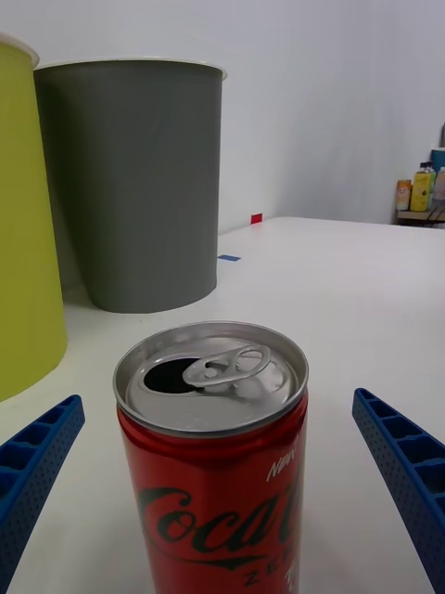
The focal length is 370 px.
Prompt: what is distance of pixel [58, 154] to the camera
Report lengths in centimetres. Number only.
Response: 33.2

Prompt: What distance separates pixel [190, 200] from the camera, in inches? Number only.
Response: 14.3

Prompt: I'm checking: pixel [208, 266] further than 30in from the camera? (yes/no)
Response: No.

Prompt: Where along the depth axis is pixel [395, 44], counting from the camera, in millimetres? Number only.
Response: 1257

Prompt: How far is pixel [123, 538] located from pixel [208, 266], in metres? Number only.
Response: 0.294

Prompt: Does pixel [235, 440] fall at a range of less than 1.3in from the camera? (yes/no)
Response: No.

